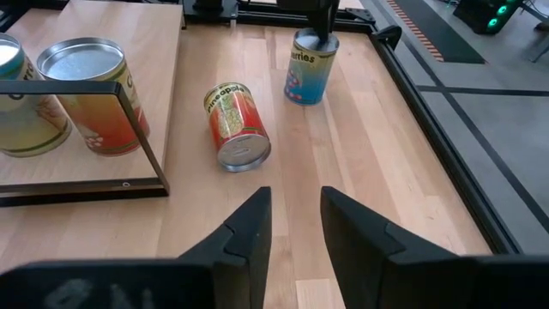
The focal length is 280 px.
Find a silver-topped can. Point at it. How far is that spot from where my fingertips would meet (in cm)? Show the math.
Where the fingertips would meet: pixel (301, 200), depth ≈ 10.9 cm
Silver-topped can: pixel (313, 52), depth ≈ 38.4 cm
Forward = object depth − fingertip depth = 38.4 − 10.9 = 27.5 cm
Right of the fingertips ≈ 4.3 cm
Down from the fingertips ≈ -15.7 cm
Total distance = √(forward² + right² + down²) = √(27.5² + 4.3² + (-15.7)²) = 32.0 cm
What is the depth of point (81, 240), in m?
0.28
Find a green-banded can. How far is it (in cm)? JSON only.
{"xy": [35, 124], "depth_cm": 26.7}
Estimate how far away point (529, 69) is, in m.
2.50
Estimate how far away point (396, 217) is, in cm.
34.1
